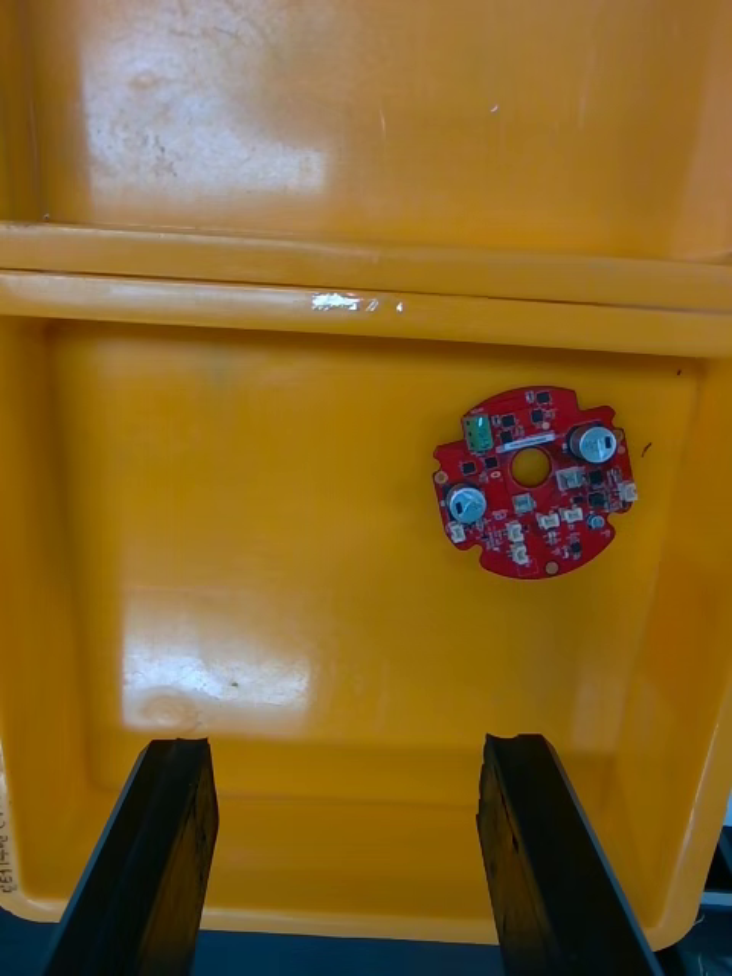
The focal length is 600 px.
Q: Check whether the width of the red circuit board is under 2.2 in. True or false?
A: False
